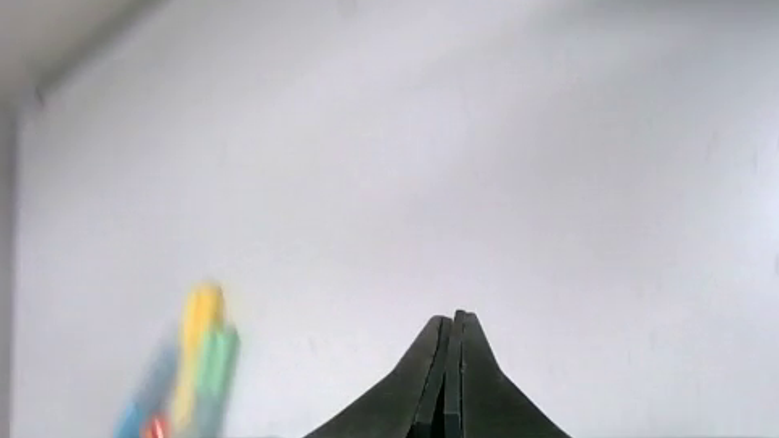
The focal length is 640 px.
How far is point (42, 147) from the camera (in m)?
0.678
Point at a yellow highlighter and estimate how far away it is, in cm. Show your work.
Location: (204, 309)
Opposite edges: (180, 430), (209, 284)
Size in pixels = sqrt((209 - 180)**2 + (430 - 284)**2) = 149 px
Actual size ~ 10.6 cm
Depth = focal length * actual size / size in pixels = 640 * 10.6 / 149 = 45.5 cm
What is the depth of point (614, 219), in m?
0.297
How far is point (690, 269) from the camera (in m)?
0.274
